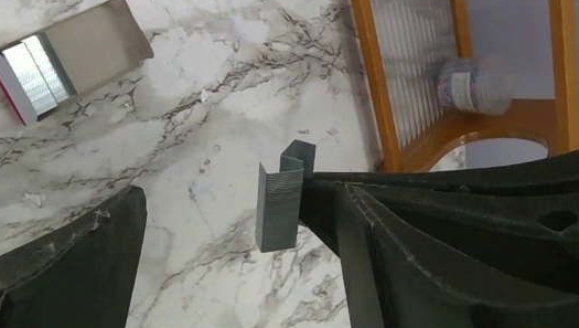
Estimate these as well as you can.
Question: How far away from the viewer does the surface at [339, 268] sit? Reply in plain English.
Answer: Measured from the camera, the surface at [339, 268] is 44.1 centimetres away.

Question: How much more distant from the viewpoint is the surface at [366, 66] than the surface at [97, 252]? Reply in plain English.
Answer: Relative to the camera, the surface at [366, 66] is deeper than the surface at [97, 252] by 31.1 centimetres.

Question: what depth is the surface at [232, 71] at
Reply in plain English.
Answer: Looking through the camera, the surface at [232, 71] is about 32.9 centimetres away.

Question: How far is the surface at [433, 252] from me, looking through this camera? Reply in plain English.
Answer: The surface at [433, 252] is at a depth of 9.4 centimetres.

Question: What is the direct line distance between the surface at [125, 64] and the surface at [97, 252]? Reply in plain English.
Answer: The distance of the surface at [125, 64] from the surface at [97, 252] is about 19.1 centimetres.

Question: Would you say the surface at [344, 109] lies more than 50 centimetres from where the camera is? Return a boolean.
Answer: False

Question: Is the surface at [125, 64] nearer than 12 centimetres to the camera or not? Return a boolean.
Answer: False

